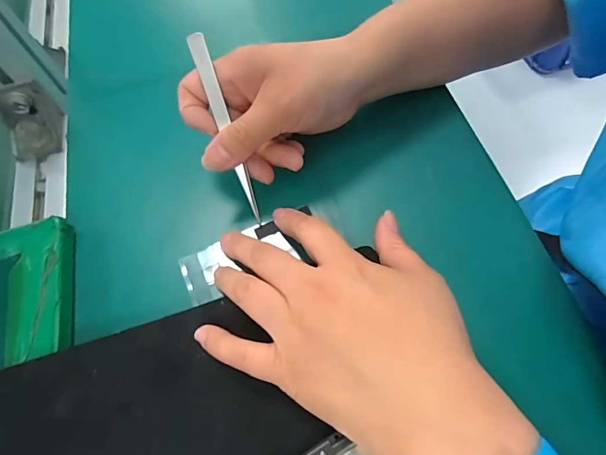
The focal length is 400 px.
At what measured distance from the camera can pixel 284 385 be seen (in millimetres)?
199

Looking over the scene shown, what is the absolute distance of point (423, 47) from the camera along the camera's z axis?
26.3cm

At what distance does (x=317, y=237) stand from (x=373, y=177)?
8.9cm

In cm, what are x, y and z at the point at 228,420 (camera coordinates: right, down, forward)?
(-4.0, 10.3, 22.0)

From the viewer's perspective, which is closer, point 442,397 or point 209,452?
point 442,397

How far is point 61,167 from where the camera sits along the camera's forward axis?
31.1 centimetres

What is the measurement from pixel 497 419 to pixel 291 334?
93mm

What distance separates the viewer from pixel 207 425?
220mm

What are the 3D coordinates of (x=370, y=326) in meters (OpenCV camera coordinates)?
(0.031, 0.044, 0.183)

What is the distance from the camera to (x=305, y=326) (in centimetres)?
19.6

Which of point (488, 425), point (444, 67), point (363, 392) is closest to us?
point (488, 425)

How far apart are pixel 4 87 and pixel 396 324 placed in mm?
318

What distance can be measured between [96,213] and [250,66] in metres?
0.166

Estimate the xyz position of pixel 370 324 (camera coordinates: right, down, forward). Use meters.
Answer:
(0.030, 0.043, 0.183)

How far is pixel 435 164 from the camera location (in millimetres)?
294

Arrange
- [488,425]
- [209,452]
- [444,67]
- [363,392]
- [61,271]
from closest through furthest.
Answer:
[488,425] < [363,392] < [209,452] < [61,271] < [444,67]

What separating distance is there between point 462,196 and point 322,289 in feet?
0.471

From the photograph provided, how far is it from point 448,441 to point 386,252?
0.109 m

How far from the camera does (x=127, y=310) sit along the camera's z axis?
25.0 centimetres

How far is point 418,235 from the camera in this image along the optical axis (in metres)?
0.276

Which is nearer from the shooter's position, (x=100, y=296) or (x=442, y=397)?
(x=442, y=397)

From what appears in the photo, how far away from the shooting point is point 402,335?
0.179 m

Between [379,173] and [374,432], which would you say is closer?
[374,432]
